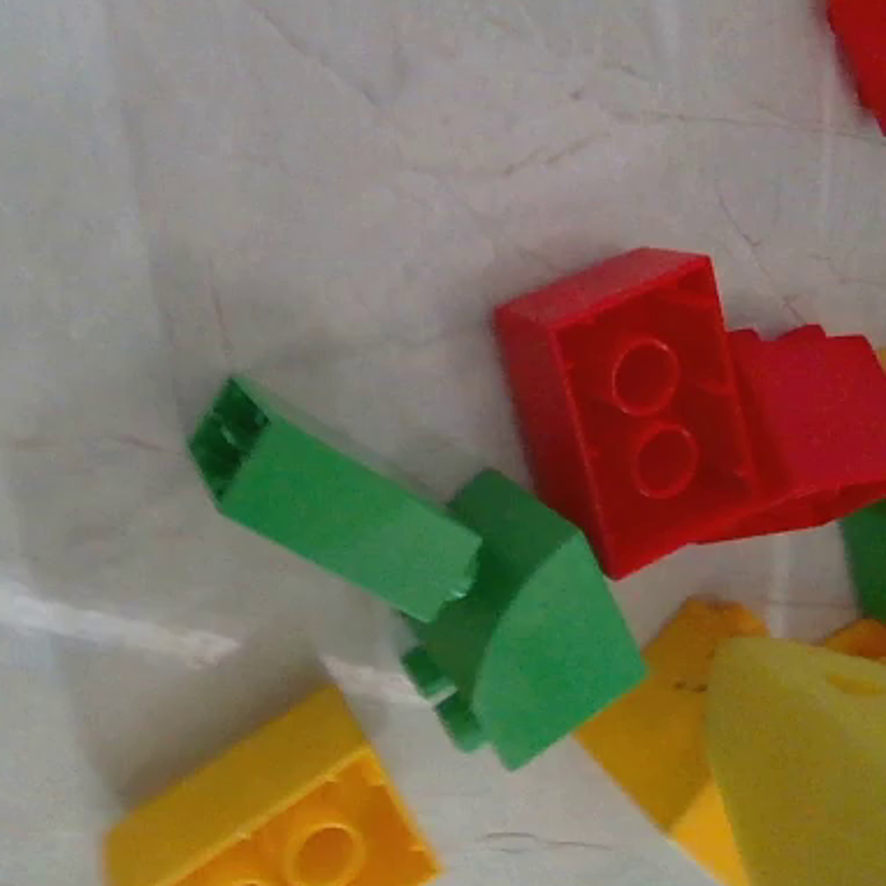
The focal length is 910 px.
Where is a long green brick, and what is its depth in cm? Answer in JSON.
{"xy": [330, 513], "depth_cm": 12.7}
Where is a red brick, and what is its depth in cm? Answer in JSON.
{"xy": [634, 400], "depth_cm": 15.2}
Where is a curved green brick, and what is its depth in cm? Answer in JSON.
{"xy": [541, 632], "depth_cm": 14.2}
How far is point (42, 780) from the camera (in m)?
0.15
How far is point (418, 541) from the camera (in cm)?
13.2
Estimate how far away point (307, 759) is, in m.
0.15
